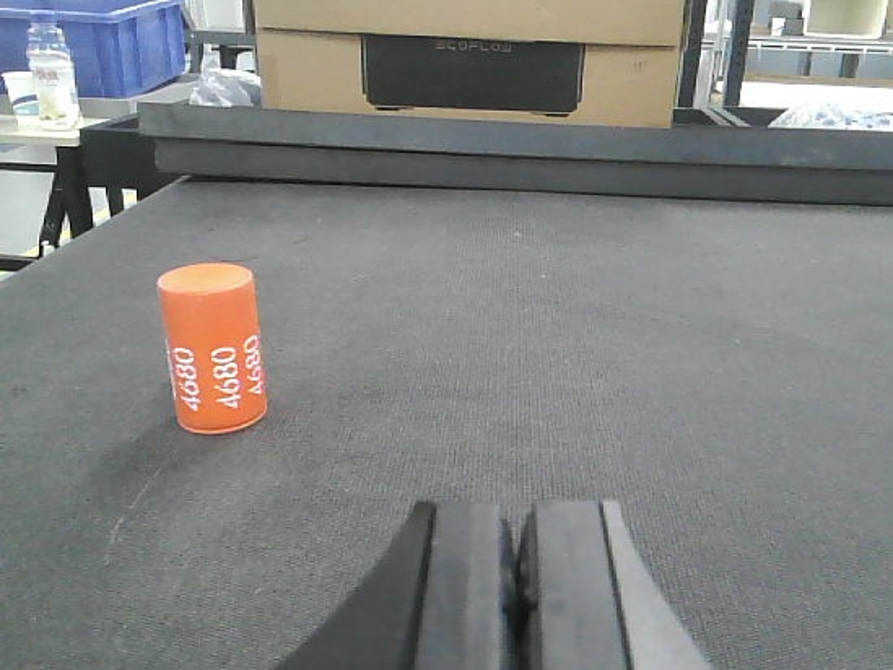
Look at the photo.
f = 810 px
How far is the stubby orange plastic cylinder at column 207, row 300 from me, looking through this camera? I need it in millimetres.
402

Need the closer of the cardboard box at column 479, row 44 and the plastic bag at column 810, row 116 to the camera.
cardboard box

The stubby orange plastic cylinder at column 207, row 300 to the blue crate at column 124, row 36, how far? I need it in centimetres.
137.3

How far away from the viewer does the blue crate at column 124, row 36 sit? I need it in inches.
60.2

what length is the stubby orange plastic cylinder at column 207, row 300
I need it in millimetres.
90

